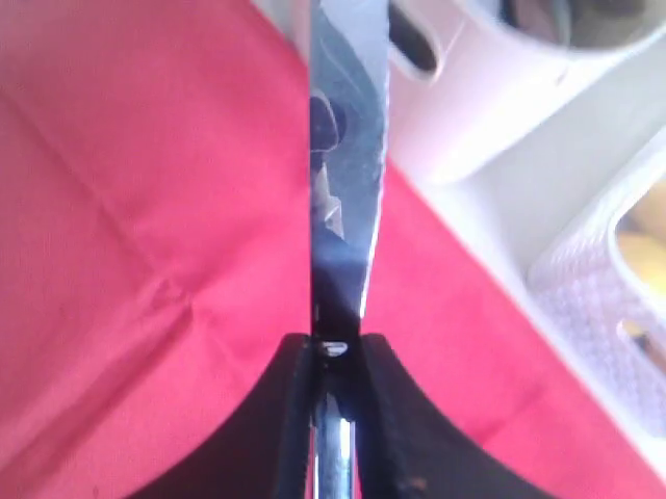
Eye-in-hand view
What is the true 3D distance from the surface at (252, 225) to the surface at (230, 427)? Answer in a sentence.
=> I get 8.5 in.
What's the camera's distance to the surface at (560, 92)? Tell me briefly.
=> Roughly 7.9 in from the viewpoint.
From the camera, how far is the surface at (252, 225)? Answer in a sentence.
=> The camera is 11.4 in from the surface at (252, 225).
Range to the surface at (230, 427)? Tell me briefly.
=> About 3.1 in from the camera.
Measure how far the surface at (560, 92) and the surface at (501, 135) are from each other. Tell me briefly.
=> Around 1.7 in, point to point.
Distance of the surface at (501, 135) from the lens? Tell me briefly.
=> Around 9.6 in.
Looking from the camera, how much further away is the surface at (634, 440) than the surface at (148, 465)? Answer in a sentence.
=> The gap is 1.7 in.
I want to know how far the surface at (639, 446) is from the camera. Answer in a sentence.
=> It's roughly 11.7 in from the lens.
